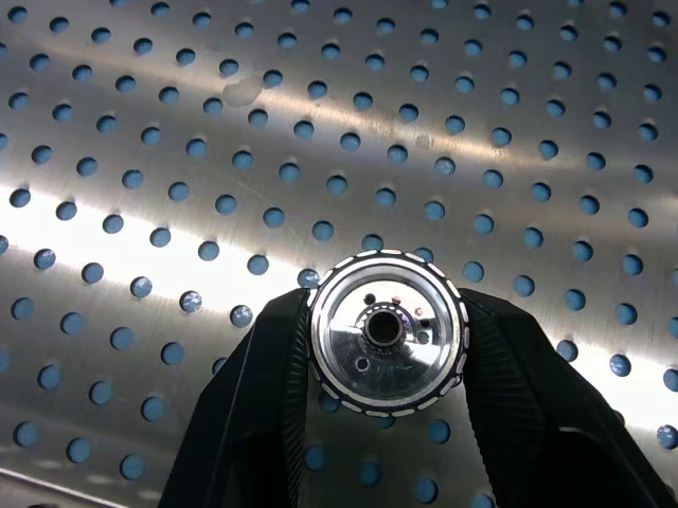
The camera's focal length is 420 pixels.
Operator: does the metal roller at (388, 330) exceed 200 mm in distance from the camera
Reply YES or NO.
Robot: NO.
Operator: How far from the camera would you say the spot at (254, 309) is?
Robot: 13.3 cm.
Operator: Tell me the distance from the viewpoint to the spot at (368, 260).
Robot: 9.4 cm.
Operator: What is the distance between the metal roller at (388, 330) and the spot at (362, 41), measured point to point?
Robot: 12.0 cm.
